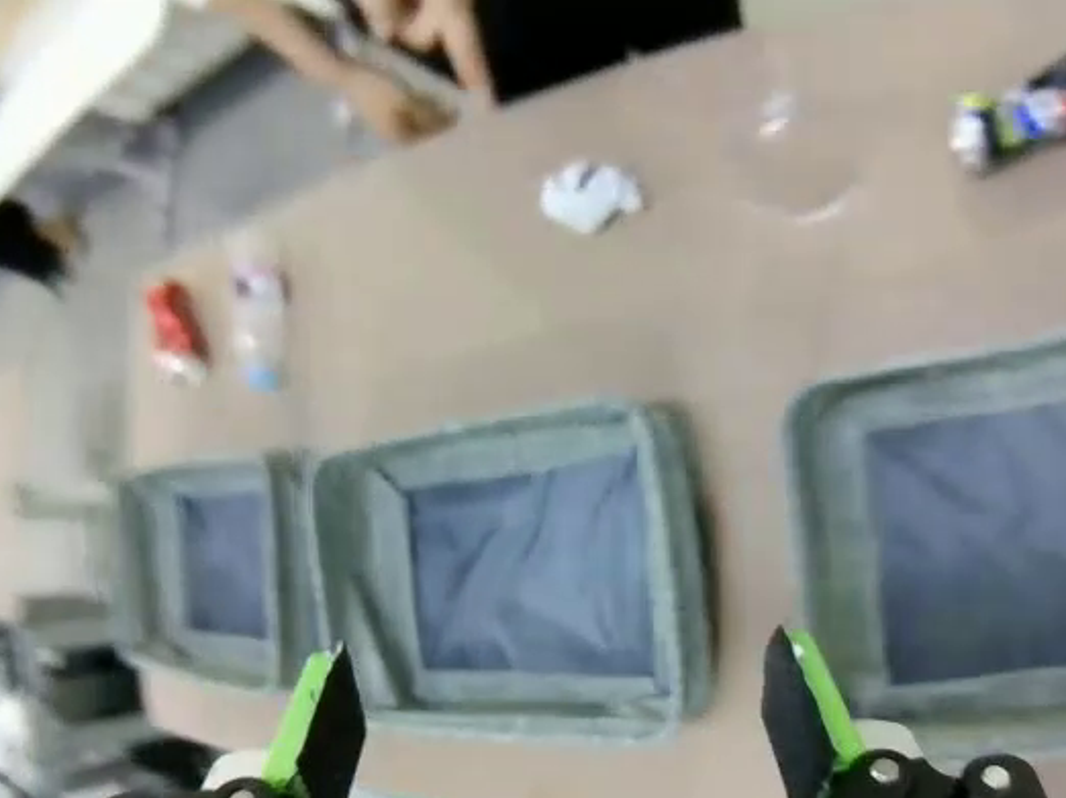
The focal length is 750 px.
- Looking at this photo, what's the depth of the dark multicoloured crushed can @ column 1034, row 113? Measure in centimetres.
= 33.8
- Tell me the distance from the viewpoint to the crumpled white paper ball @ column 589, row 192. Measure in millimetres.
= 514
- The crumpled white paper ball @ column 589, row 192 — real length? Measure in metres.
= 0.076
